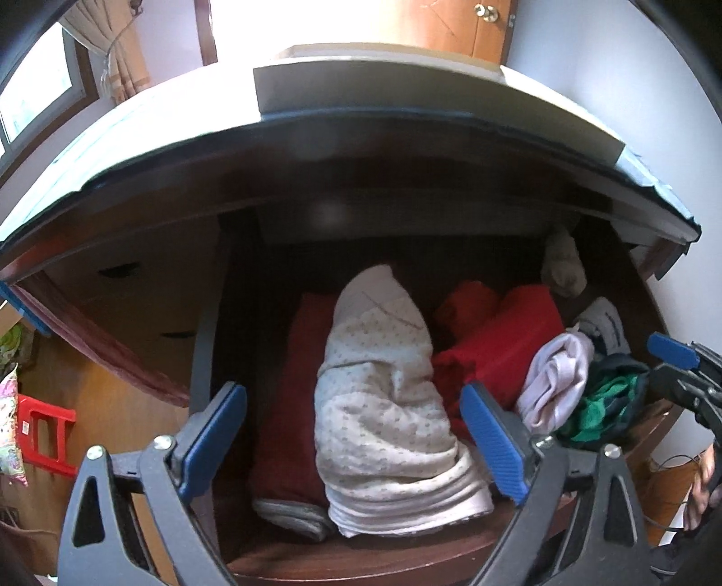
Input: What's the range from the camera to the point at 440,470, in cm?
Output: 9.2 centimetres
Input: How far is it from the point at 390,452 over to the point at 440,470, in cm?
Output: 2.4 centimetres
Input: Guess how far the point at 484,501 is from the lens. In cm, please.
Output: 8.9 centimetres
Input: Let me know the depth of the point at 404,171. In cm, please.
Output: 15.0 centimetres
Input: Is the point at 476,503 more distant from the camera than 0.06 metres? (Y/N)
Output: Y
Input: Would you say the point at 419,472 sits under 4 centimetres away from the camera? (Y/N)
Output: N
